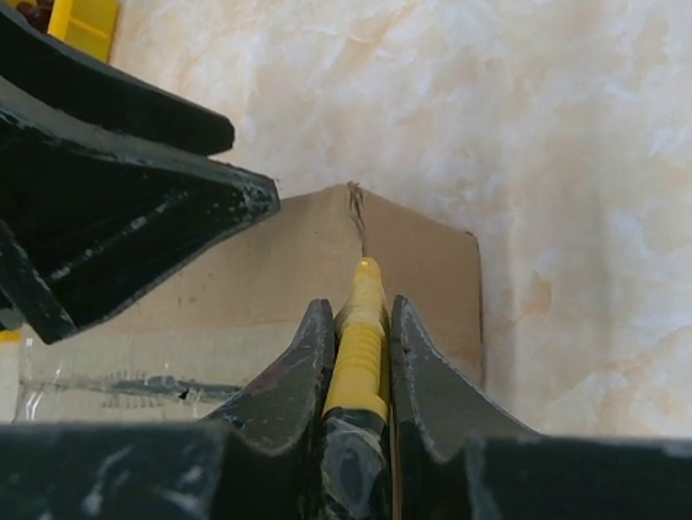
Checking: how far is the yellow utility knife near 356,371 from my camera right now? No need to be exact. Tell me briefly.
The yellow utility knife near 356,371 sits 10 cm from the camera.
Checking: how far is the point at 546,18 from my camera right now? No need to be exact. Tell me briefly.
The point at 546,18 sits 30 cm from the camera.
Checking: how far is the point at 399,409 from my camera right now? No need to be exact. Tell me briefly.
The point at 399,409 sits 8 cm from the camera.
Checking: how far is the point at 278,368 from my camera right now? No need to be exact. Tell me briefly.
The point at 278,368 sits 10 cm from the camera.
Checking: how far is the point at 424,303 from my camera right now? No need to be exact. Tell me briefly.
The point at 424,303 sits 25 cm from the camera.
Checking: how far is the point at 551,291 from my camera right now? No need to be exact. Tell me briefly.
The point at 551,291 sits 27 cm from the camera.
